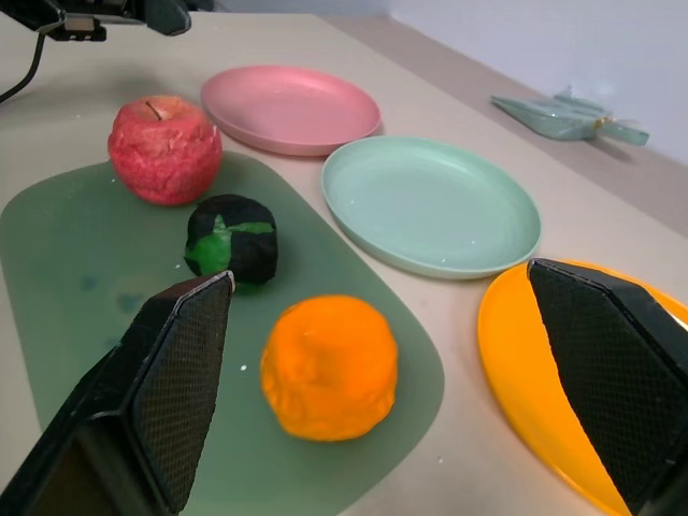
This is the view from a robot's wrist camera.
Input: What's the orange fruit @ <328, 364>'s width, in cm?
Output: Roughly 6.4 centimeters.
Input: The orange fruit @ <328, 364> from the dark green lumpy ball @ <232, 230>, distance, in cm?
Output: 10.2 centimeters
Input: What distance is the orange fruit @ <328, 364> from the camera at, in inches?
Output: I'd say 7.4 inches.
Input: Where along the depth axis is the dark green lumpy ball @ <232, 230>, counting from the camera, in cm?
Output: Approximately 24.5 centimeters.
